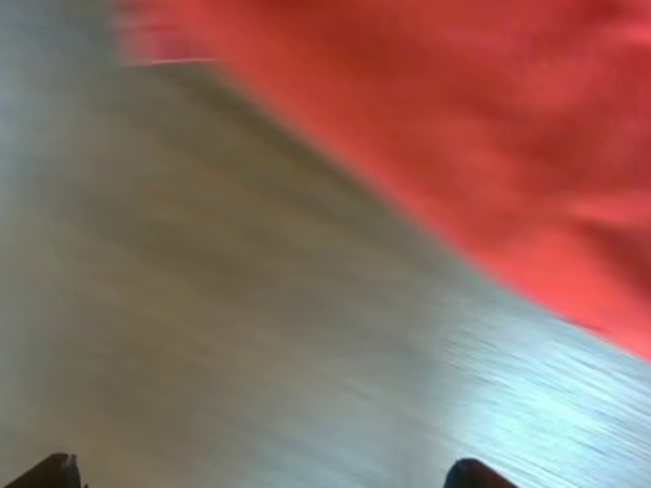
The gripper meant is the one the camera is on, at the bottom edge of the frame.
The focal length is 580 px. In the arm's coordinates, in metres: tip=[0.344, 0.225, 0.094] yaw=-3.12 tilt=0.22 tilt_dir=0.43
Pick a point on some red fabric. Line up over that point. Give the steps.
Red fabric: at (576, 97)
Where the gripper would land: (329, 225)
Gap right in the image: about 0.062 m
Gap up in the image: about 0.043 m
Image right, in the arm's axes = (cos(yaw), sin(yaw)) = (cos(-3.12), sin(-3.12)) = (-1.000, -0.022)
Image up, in the arm's axes = (-sin(yaw), cos(yaw)) = (0.022, -1.000)
Move = gap right * image right + gap up * image up = 0.062 * (-1.000, -0.022) + 0.043 * (0.022, -1.000) = (-0.061, -0.044) m
Target = tip + move = (0.344, 0.225) + (-0.061, -0.044) = (0.283, 0.181) m
Distance to move = sqrt((-0.061)^2 + (-0.044)^2) = 0.075 m
Already lined up (within 0.02 m)? 0.075 >= 0.02, so no
